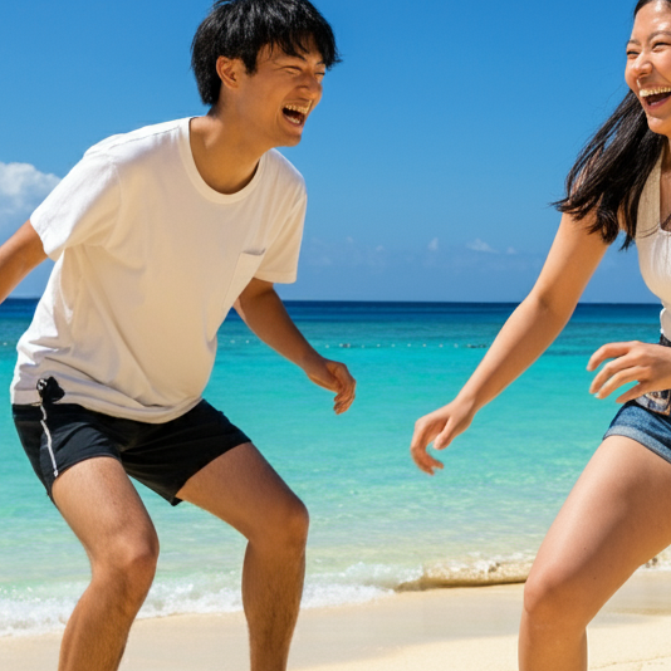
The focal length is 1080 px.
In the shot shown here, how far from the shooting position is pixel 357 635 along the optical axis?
5.04 metres

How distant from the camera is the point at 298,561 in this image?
341 centimetres

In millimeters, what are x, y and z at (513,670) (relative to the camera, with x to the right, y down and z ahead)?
(697, 1322, 4378)

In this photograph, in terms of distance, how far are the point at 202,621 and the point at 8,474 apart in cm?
484

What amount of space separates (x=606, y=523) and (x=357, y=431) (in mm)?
10678

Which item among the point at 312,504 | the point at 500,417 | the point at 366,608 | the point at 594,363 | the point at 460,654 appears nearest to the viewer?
the point at 594,363

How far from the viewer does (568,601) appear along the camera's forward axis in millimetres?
2531

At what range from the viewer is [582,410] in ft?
54.1

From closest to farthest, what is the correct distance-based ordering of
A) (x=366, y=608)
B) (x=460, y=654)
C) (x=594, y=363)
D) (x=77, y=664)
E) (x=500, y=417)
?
(x=594, y=363), (x=77, y=664), (x=460, y=654), (x=366, y=608), (x=500, y=417)

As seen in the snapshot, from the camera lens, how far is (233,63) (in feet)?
11.0

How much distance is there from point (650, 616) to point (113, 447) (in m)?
3.34

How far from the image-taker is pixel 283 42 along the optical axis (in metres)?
3.30

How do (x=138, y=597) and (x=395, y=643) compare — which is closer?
(x=138, y=597)

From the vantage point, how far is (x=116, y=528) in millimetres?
2815

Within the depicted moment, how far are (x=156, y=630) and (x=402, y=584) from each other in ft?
5.26

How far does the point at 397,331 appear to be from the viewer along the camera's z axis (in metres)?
59.6

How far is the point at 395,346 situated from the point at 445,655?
124 feet

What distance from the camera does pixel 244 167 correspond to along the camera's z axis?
339 cm

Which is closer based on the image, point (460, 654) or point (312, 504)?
point (460, 654)

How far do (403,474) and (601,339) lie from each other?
37869 mm

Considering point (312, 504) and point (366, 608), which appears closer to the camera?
point (366, 608)

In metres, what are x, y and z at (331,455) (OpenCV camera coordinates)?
(-0.05, 1.23, 11.17)

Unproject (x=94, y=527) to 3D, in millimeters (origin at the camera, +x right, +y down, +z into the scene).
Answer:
(-639, 509, 2843)
